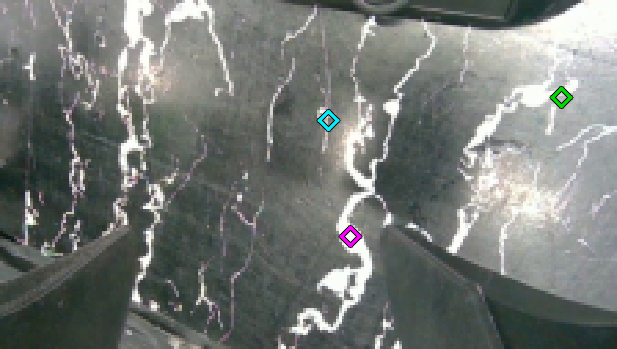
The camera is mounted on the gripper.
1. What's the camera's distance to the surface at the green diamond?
184 mm
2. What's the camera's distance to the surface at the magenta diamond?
225 mm
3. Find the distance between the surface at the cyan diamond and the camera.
210 mm
